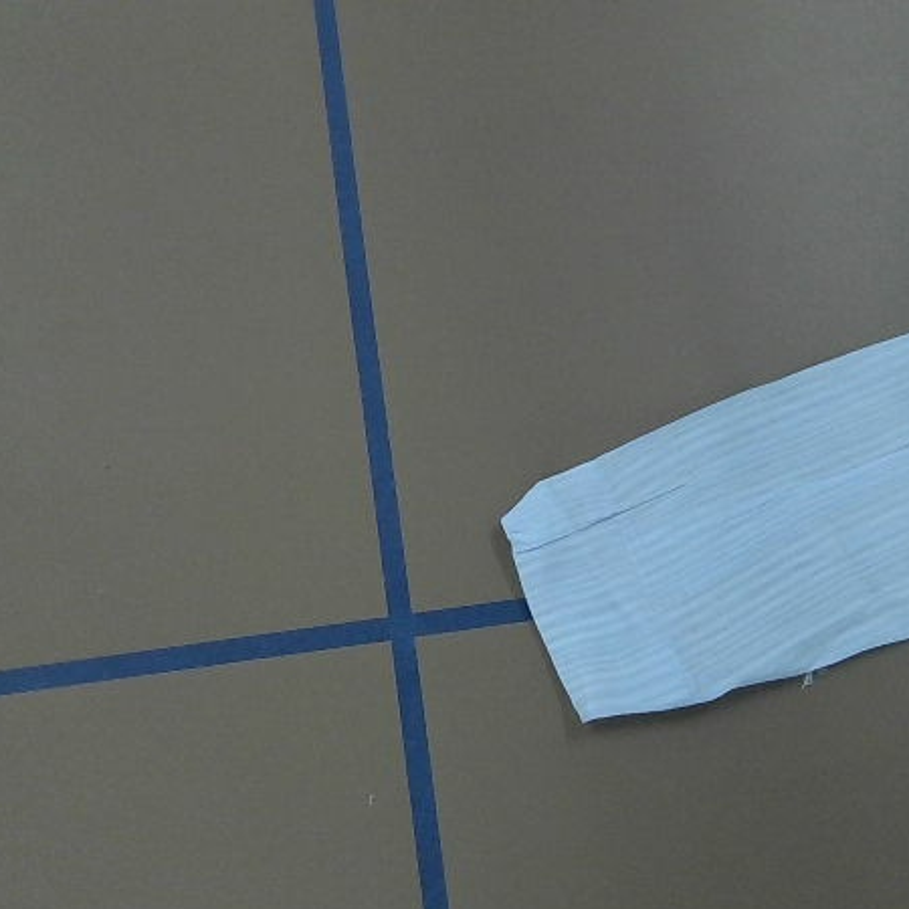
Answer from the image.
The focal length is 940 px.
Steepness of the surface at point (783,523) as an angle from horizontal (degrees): 1 deg
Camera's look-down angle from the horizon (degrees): 76 deg
